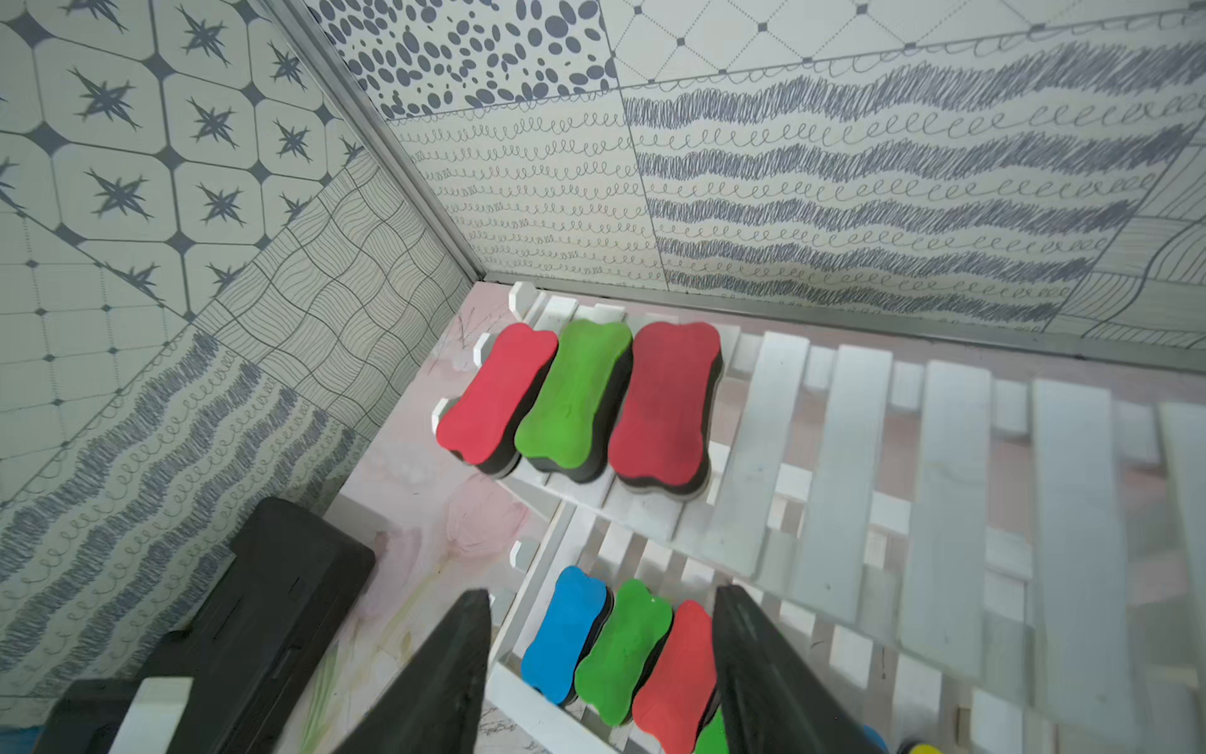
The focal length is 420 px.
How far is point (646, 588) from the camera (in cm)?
27.5
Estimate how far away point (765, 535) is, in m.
0.156
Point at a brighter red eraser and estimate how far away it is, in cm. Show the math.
Pixel: (475, 430)
Opposite edges: (470, 463), (520, 323)
Size in pixels = sqrt((520 - 470)**2 + (463 - 323)**2) = 149 px
Real size ~ 7.3 cm
Depth = focal length * real size / size in pixels = 420 * 7.3 / 149 = 20.6 cm
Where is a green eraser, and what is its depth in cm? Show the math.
Pixel: (609, 673)
Opposite edges: (597, 640), (646, 663)
Size in pixels = sqrt((646 - 597)**2 + (663 - 640)**2) = 54 px
Real size ~ 3.2 cm
Depth = focal length * real size / size in pixels = 420 * 3.2 / 54 = 24.9 cm
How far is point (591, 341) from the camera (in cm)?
20.2
